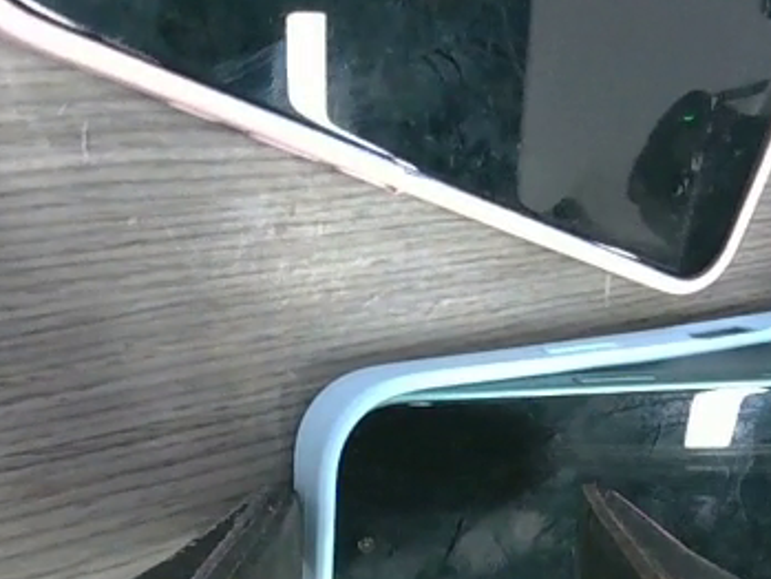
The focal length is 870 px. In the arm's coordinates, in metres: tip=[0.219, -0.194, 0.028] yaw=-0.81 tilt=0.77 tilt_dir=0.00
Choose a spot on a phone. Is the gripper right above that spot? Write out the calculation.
Phone: at (566, 54)
Where the gripper would land: (429, 500)
Error right in the picture ≈ 0.028 m
Error up in the picture ≈ 0.073 m
Picture right, in the arm's axes = (cos(yaw), sin(yaw)) = (cos(-0.81), sin(-0.81)) = (0.689, -0.724)
Picture up, in the arm's axes = (-sin(yaw), cos(yaw)) = (0.724, 0.689)
Move = error right × picture right + error up × picture up = 0.028 × (0.689, -0.724) + 0.073 × (0.724, 0.689) = (0.072, 0.030) m
Target = tip + move = (0.219, -0.194) + (0.072, 0.030) = (0.291, -0.164) m
Length of the move = √(0.072² + 0.030²) = 0.078 m
Lined up (within 0.02 m)? 0.078 ≥ 0.02, so no
